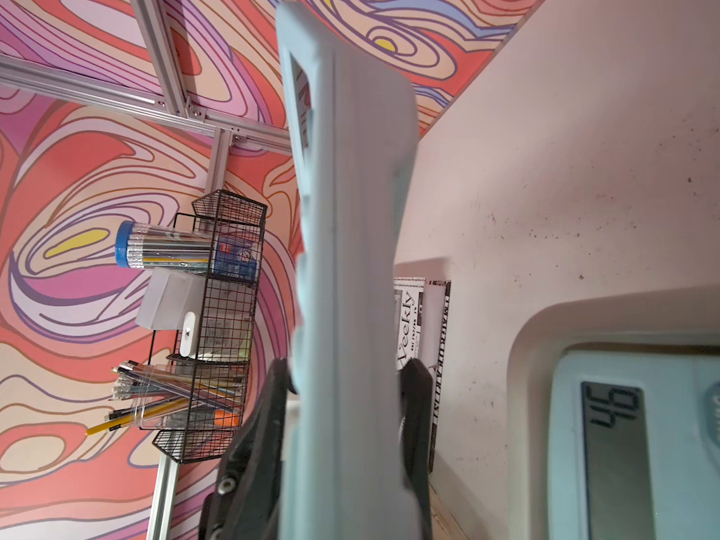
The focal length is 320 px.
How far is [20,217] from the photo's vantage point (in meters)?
0.53

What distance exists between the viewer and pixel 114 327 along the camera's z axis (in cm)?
54.7

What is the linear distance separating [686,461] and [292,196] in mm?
667

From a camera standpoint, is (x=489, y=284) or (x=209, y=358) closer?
(x=489, y=284)

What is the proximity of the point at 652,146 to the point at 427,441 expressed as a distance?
26.7 cm

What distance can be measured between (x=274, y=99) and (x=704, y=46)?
1.868 ft

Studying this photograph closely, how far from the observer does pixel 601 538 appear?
121 mm

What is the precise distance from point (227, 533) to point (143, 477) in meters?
0.63

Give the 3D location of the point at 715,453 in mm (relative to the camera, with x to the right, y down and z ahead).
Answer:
(106, 51, 98)

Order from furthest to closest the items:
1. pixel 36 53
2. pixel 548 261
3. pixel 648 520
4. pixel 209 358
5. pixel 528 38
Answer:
pixel 36 53 → pixel 209 358 → pixel 528 38 → pixel 548 261 → pixel 648 520

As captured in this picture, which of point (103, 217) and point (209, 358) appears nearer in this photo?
point (209, 358)

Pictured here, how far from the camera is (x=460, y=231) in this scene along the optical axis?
462 millimetres

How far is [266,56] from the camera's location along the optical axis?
1.697 ft

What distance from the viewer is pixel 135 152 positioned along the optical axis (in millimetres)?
606

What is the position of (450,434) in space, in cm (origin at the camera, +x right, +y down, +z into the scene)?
(11.6, 19.9, 42.1)

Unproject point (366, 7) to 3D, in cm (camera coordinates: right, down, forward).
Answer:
(0.8, -32.3, 42.8)

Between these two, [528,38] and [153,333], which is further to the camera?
[153,333]

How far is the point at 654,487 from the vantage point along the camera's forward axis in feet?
0.36

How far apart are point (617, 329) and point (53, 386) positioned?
0.72 metres

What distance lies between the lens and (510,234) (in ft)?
1.21

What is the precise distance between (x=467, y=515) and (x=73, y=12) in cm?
81.8

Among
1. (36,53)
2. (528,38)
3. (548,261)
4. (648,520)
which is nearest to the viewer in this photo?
(648,520)

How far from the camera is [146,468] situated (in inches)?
20.81
